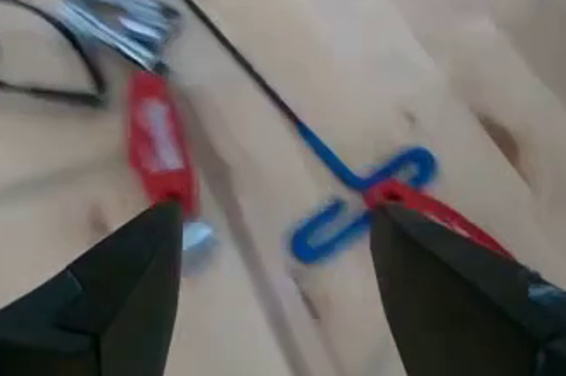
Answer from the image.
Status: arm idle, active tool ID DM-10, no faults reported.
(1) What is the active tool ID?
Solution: The active tool ID is DM-10.
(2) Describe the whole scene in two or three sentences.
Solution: The blurry view looks down on a pale wooden surface with visible knots, with two dark gripper fingers at the bottom. A dark rod with a bent blue handle lies on the right, touching a curved red object. On the left are a red item with metallic parts and a thin black loop.
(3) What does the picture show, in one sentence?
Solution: A gripper with dark fingers is over a light wooden surface holding a rod with a blue bent handle and some red and metallic items.
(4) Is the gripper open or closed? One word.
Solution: Open
(5) Check the distance from my fingertips to the blue T-handle key at <363, 197>.
Solution: 14.1 cm
